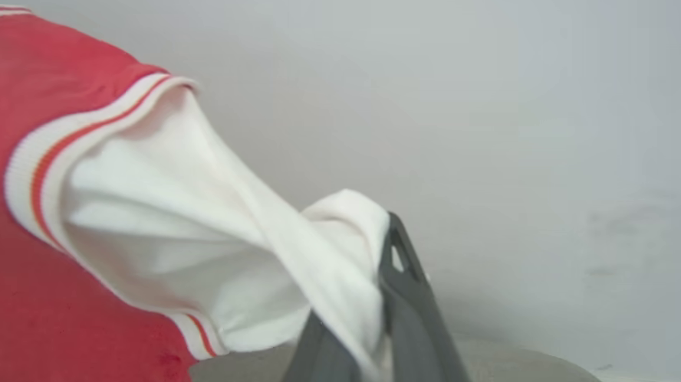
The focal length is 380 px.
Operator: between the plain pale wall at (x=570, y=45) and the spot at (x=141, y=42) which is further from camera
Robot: the spot at (x=141, y=42)
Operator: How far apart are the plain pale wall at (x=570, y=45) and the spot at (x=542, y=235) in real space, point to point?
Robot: ~255 mm
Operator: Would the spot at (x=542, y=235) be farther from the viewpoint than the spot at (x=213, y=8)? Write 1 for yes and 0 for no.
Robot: 1
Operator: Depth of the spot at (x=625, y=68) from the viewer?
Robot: ~349 mm
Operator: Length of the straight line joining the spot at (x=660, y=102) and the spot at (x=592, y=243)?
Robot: ~211 mm
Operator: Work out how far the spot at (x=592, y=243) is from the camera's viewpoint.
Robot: ~490 mm
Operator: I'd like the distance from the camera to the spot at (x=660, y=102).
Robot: ~363 mm
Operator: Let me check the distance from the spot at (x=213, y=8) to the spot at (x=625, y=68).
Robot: ~410 mm
